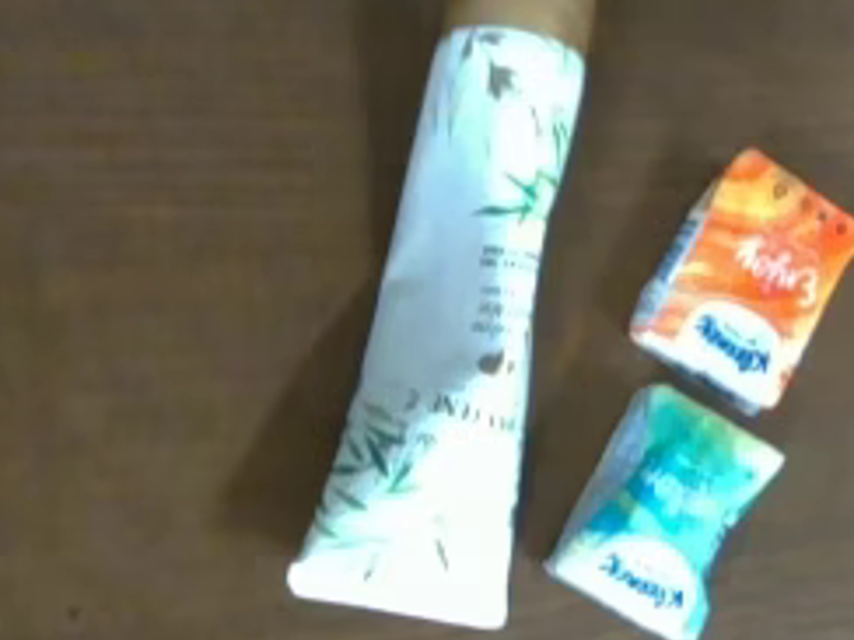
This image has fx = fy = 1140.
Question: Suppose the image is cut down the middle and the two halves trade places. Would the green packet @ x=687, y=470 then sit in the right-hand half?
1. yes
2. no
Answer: 2

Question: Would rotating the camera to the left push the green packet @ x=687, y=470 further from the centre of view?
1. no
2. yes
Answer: 2

